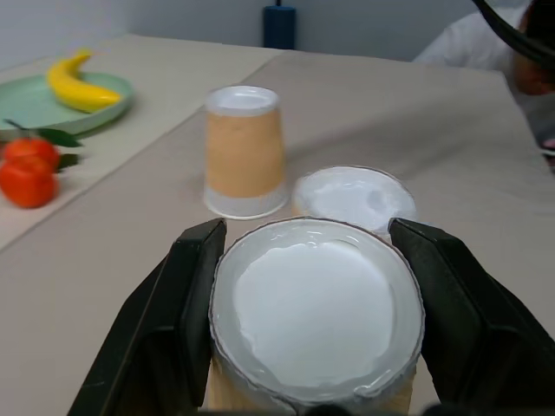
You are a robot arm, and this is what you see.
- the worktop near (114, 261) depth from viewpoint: 228 millimetres
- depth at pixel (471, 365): 61 millimetres
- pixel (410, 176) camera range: 317 millimetres
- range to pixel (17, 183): 259 millimetres
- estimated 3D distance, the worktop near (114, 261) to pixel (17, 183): 109 millimetres
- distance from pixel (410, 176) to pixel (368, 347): 277 millimetres
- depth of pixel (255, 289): 77 millimetres
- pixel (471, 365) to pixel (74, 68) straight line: 552 millimetres
